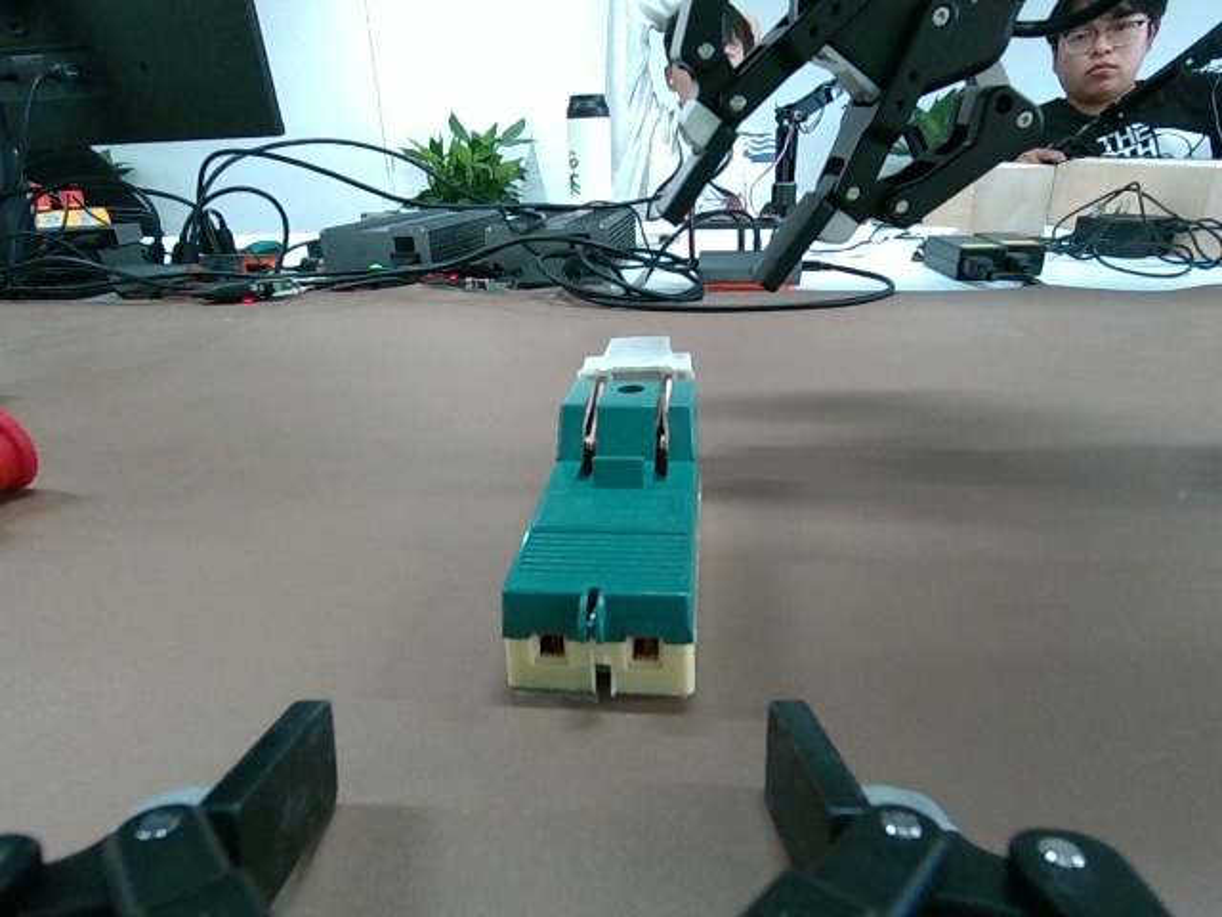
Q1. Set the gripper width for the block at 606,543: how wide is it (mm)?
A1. That'd be about 43 mm.

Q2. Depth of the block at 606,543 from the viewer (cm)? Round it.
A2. Roughly 18 cm.

